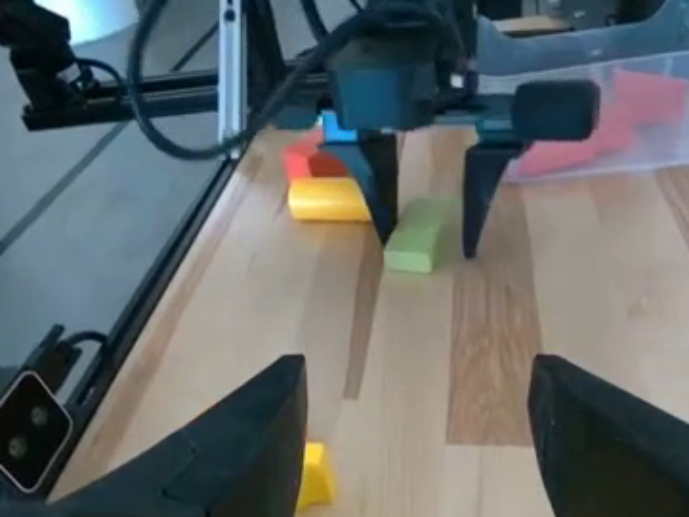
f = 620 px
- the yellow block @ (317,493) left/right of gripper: Left.
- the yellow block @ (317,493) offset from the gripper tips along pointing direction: 11.5 centimeters.
